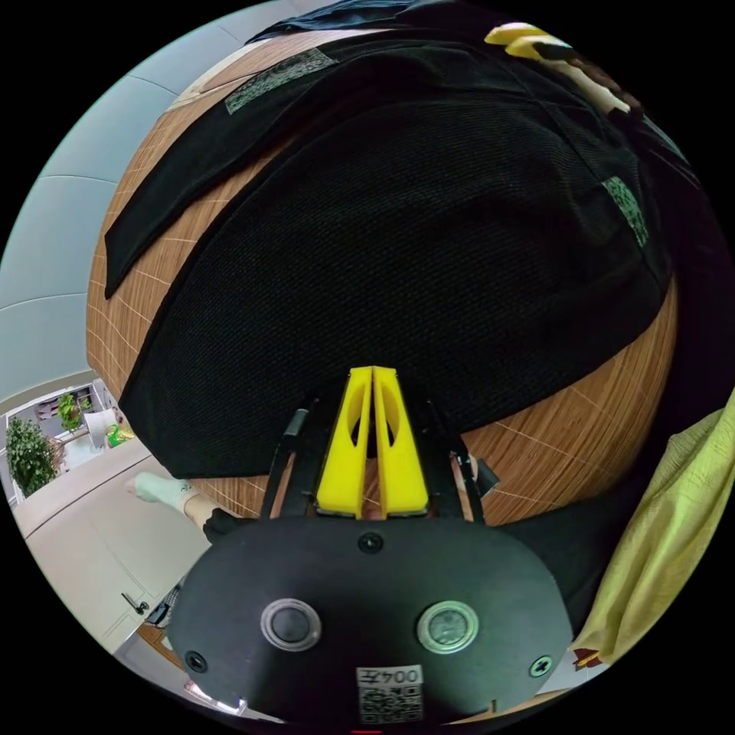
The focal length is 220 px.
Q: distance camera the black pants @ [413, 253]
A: About 22.4cm
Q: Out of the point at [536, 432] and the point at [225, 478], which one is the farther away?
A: The point at [225, 478]
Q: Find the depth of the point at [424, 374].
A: About 25.7cm
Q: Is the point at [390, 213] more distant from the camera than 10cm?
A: Yes
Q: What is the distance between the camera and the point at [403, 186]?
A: About 20.3cm
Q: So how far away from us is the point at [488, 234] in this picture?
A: About 20.4cm
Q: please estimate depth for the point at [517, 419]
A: About 26.5cm
